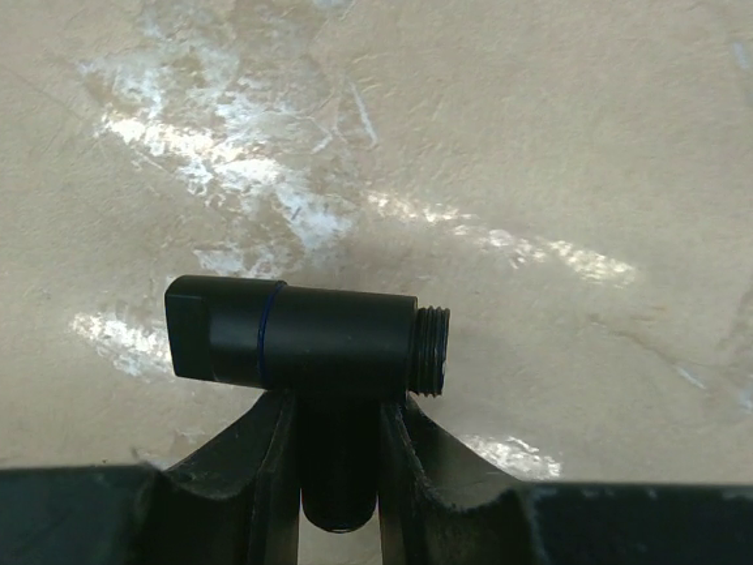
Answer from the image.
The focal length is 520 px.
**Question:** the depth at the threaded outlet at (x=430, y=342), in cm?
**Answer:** 11.7 cm from the camera.

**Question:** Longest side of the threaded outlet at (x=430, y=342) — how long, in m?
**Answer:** Somewhere around 0.021 m.

